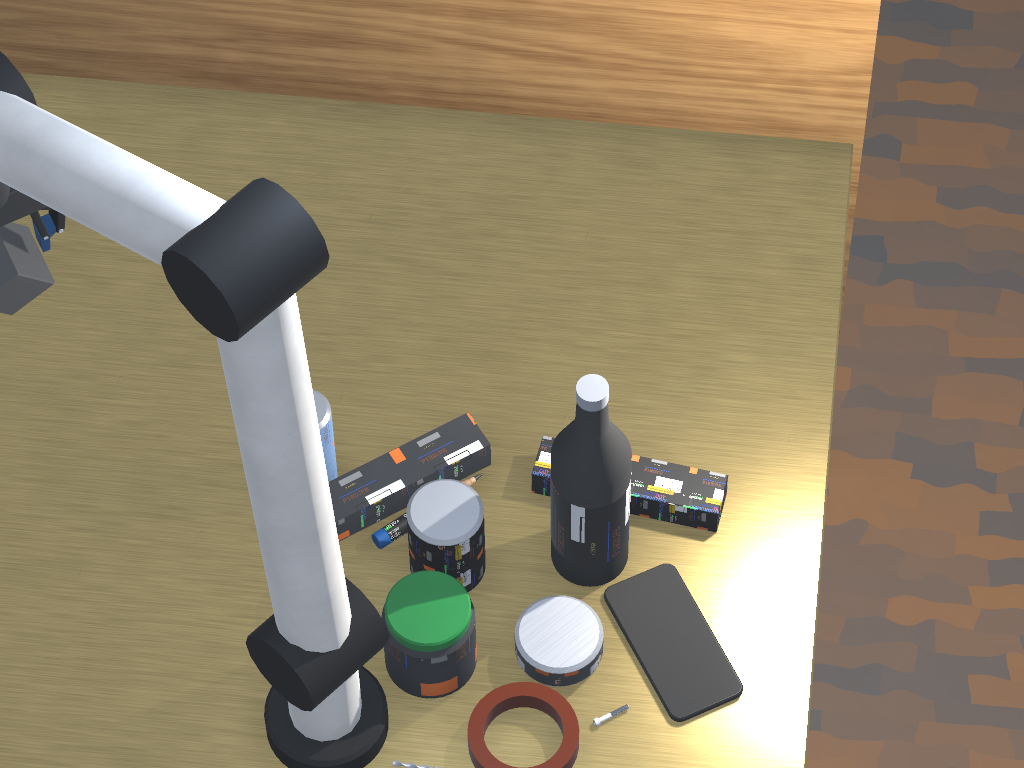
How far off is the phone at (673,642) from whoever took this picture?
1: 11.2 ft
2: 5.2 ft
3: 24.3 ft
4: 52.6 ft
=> 1
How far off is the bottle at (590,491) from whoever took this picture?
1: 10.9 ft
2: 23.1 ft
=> 1
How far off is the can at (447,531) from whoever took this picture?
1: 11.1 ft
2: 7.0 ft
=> 1
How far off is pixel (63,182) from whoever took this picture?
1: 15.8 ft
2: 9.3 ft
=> 2
